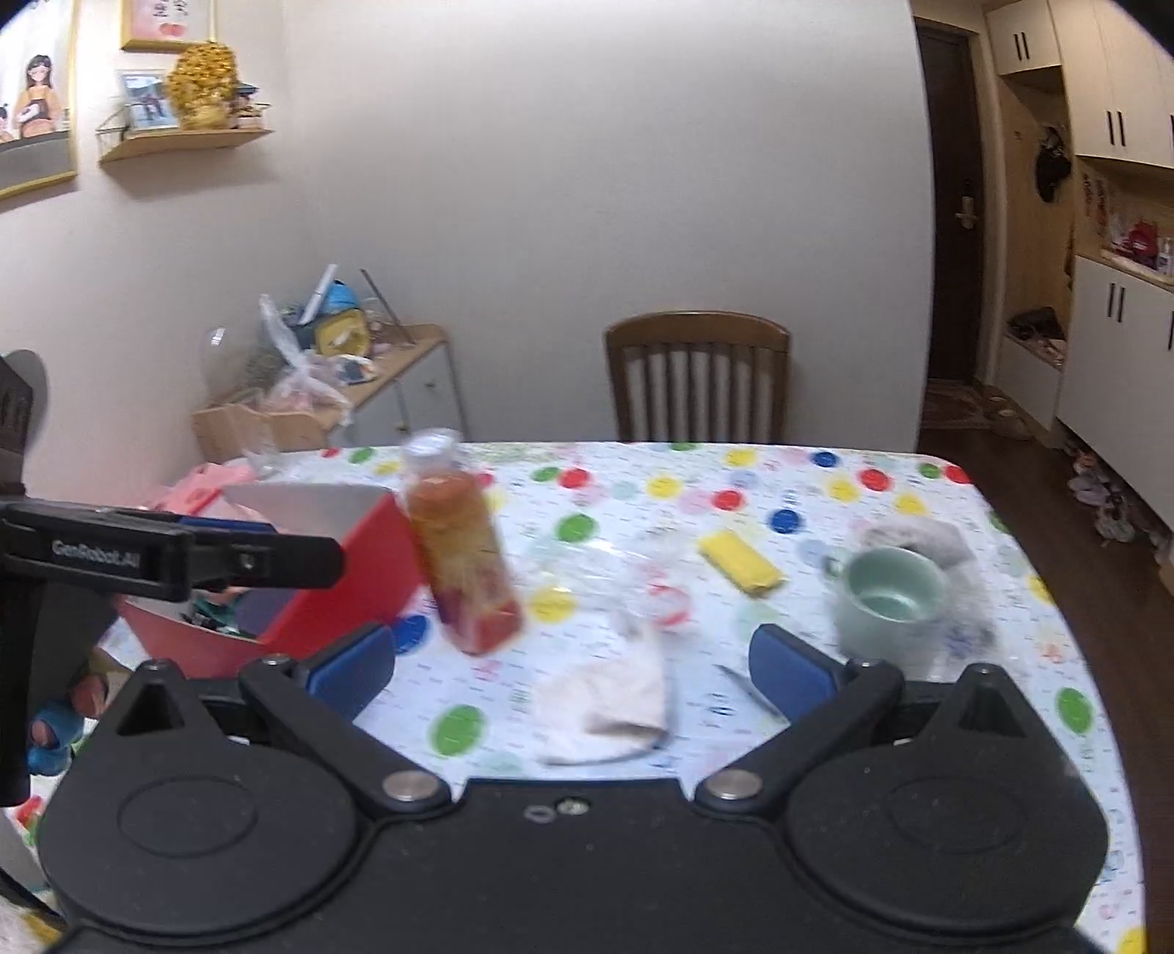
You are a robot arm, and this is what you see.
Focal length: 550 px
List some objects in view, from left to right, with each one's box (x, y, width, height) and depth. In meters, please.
red box: [119, 483, 305, 195]; 0.476 m
clear plastic bag: [260, 295, 93, 131]; 0.958 m
white cabinet: [328, 382, 82, 65]; 1.090 m
white cabinet: [398, 347, 64, 84]; 1.299 m
clear plastic bag: [522, 527, 169, 103]; 0.514 m
white cloth: [533, 619, 135, 145]; 0.367 m
brown wooden chair: [605, 311, 185, 132]; 1.346 m
yellow sponge: [699, 530, 86, 66]; 0.481 m
light green mug: [825, 547, 123, 129]; 0.393 m
white cloth: [859, 516, 150, 166]; 0.371 m
dark brown door: [916, 23, 67, 359]; 2.121 m
white cabinet: [995, 337, 66, 94]; 1.990 m

